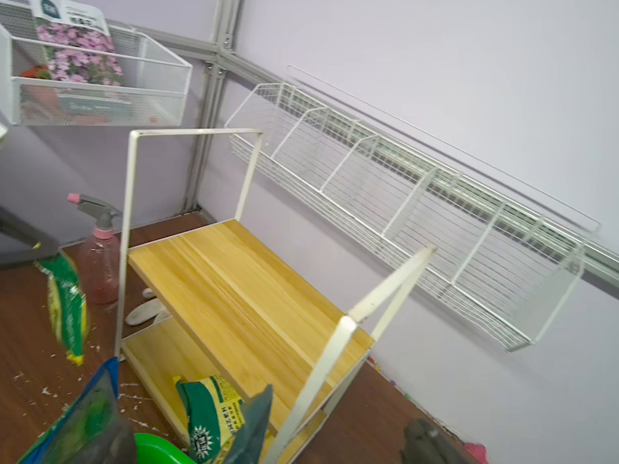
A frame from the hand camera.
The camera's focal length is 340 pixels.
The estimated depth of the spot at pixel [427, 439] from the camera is 8.6 cm.
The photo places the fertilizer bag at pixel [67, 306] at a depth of 26.7 cm.
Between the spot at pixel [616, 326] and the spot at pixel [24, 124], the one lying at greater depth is the spot at pixel [616, 326].
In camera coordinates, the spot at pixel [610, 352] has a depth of 53.4 cm.
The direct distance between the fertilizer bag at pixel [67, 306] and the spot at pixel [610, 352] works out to 69.6 cm.
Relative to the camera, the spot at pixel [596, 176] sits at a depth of 49.8 cm.
